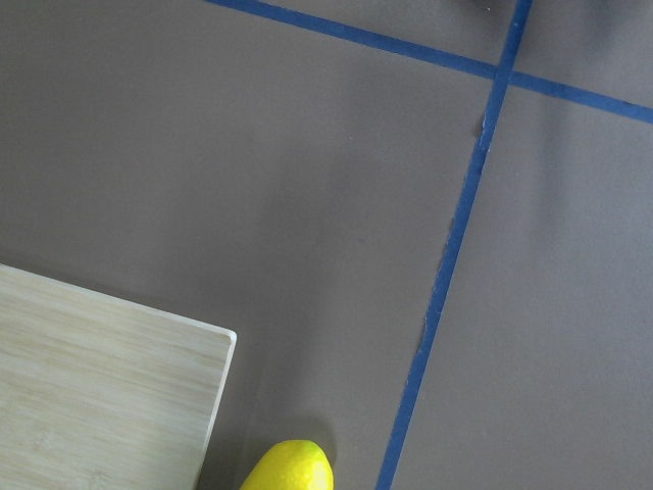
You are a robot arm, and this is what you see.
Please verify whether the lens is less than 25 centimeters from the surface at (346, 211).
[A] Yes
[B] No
B
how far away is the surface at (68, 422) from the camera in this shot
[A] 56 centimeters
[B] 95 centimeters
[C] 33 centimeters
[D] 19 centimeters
C
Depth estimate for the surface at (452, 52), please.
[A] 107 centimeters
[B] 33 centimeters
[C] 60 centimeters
B
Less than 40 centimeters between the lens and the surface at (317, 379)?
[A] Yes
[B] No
A
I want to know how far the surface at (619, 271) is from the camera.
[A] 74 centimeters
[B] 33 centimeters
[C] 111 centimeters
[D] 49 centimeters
B
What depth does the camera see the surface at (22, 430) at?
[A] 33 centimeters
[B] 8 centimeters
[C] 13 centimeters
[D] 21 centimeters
A
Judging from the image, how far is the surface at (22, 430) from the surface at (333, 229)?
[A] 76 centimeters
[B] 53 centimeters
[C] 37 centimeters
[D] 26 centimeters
D
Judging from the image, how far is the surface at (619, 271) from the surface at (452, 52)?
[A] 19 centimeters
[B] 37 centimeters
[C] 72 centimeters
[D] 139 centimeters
A
